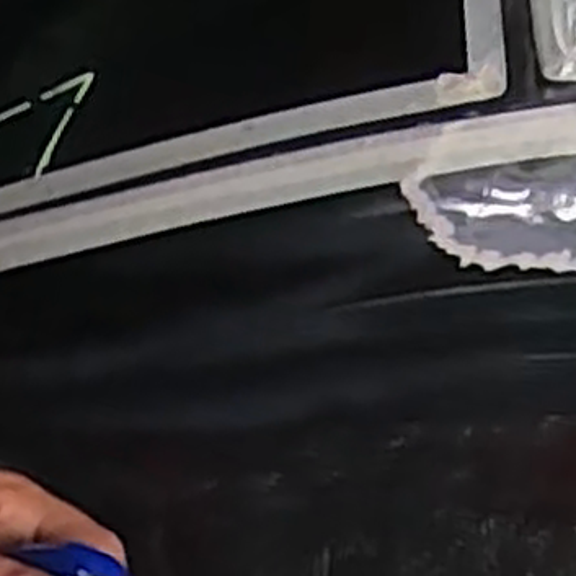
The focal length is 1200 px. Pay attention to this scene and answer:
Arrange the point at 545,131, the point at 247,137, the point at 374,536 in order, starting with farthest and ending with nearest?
the point at 374,536 → the point at 247,137 → the point at 545,131

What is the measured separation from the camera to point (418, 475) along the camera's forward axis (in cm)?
65.8

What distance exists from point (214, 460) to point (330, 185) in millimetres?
193

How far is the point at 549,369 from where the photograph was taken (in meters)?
0.585

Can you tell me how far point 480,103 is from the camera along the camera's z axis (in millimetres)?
573

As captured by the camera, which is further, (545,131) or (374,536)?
(374,536)

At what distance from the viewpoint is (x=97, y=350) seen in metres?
0.684

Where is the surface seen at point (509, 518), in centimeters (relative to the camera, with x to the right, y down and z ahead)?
(11.8, 12.1, 66.5)

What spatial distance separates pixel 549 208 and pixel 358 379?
13.6 centimetres

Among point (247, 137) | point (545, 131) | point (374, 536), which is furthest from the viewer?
point (374, 536)

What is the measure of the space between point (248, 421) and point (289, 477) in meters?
0.041

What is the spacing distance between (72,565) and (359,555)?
0.321 m

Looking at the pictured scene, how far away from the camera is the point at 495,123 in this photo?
0.565 meters

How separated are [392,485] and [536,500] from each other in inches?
2.96

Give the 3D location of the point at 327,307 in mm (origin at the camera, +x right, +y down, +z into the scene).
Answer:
(19, 9, 605)

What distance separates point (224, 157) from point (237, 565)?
10.63 inches

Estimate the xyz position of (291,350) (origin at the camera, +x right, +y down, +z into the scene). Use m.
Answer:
(0.001, 0.031, 0.623)

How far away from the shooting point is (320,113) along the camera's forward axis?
0.611 meters

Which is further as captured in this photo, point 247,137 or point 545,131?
point 247,137

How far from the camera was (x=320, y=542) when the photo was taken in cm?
71.4

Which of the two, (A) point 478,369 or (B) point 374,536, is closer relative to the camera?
(A) point 478,369

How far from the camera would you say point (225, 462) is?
69.0 cm

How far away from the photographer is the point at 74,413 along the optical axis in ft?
2.318
